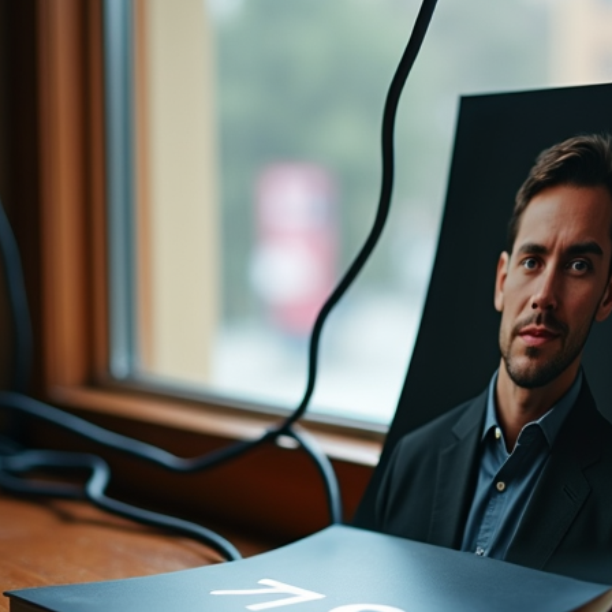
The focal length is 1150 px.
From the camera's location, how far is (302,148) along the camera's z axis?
2233 millimetres

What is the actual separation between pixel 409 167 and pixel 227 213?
0.42m

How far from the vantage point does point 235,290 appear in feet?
6.09

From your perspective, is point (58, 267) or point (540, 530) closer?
point (540, 530)

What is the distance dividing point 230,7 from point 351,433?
0.94 metres

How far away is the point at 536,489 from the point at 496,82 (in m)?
0.65

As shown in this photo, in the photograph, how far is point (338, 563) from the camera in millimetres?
513

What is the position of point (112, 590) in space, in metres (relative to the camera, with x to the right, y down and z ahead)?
(-0.08, 0.12, 0.48)

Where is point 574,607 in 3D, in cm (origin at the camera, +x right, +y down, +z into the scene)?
(10, 12, 44)

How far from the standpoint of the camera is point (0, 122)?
1.02 meters

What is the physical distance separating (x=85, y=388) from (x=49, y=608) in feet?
1.83

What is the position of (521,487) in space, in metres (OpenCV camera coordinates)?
(0.10, 0.08, 0.52)

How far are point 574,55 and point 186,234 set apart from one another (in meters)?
0.81

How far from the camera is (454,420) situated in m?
0.56

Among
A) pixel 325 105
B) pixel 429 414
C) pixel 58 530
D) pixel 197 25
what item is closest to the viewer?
pixel 429 414

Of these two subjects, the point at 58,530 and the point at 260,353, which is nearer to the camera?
the point at 58,530

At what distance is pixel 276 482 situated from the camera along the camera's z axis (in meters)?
0.74

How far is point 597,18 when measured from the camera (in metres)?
1.60

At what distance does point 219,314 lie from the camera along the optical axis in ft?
4.55

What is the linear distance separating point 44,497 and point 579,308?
0.46 meters

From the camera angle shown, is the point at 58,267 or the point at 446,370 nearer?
the point at 446,370

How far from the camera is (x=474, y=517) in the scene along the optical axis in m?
0.53

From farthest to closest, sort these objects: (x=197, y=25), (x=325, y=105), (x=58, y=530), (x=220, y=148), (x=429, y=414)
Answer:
(x=325, y=105) → (x=220, y=148) → (x=197, y=25) → (x=58, y=530) → (x=429, y=414)
